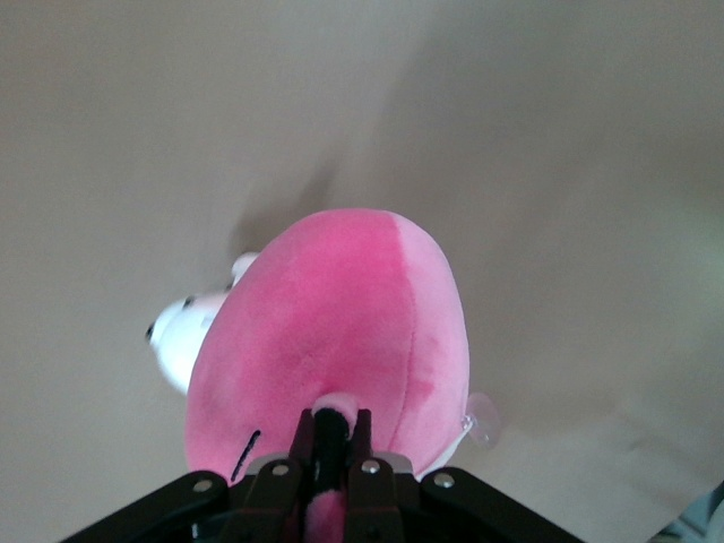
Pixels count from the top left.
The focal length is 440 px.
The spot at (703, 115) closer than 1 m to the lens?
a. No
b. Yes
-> b
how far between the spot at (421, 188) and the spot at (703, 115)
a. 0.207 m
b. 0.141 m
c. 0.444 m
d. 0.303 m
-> d
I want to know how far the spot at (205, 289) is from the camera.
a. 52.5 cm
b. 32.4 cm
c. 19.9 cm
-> a
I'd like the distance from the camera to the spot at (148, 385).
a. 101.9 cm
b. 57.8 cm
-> b
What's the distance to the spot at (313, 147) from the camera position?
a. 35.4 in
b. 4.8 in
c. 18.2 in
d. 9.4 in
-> c
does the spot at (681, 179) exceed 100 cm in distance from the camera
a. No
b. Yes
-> a
